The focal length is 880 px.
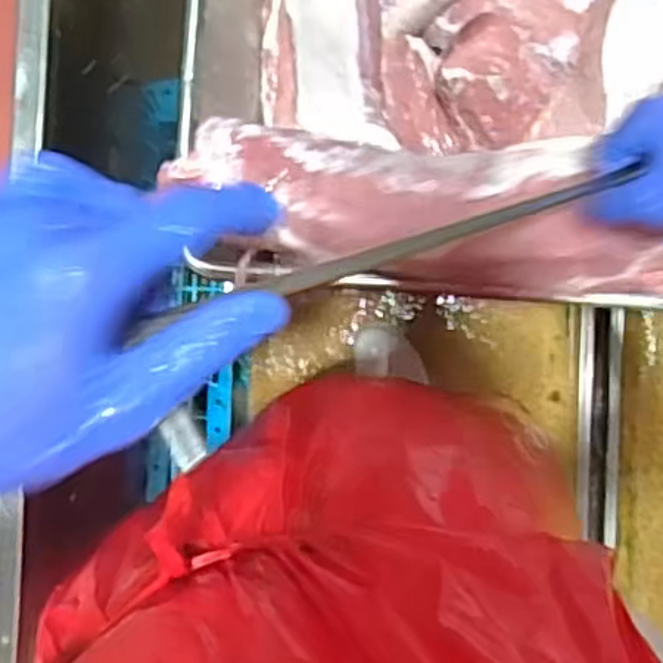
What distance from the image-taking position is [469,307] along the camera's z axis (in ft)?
4.595

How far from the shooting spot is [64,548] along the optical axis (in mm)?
796

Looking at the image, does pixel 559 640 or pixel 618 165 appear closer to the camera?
pixel 559 640

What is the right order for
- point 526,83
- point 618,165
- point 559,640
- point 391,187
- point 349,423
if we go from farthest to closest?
point 526,83
point 391,187
point 349,423
point 618,165
point 559,640

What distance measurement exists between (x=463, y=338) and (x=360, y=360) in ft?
0.552

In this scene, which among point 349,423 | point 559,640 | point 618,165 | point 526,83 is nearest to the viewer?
point 559,640

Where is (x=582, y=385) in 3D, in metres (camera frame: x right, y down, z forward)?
(0.393, 0.083, 1.394)

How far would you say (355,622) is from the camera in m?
0.338

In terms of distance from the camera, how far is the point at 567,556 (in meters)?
0.388

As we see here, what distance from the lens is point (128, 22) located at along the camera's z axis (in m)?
1.003

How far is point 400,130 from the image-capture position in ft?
3.467

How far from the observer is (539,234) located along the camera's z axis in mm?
605

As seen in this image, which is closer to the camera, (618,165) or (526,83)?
(618,165)

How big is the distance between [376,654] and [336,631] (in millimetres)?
22

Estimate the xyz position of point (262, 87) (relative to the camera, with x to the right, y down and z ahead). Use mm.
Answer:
(-83, -295, 1050)

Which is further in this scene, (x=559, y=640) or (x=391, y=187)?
(x=391, y=187)

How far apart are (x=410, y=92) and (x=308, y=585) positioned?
77.6 cm

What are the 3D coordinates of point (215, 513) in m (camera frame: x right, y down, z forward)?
(-0.067, 0.104, 0.511)

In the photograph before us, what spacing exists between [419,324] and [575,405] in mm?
273

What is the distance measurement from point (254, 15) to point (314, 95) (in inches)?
4.71

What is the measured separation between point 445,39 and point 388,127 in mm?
125

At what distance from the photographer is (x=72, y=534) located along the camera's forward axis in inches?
31.99

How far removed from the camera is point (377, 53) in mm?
1035
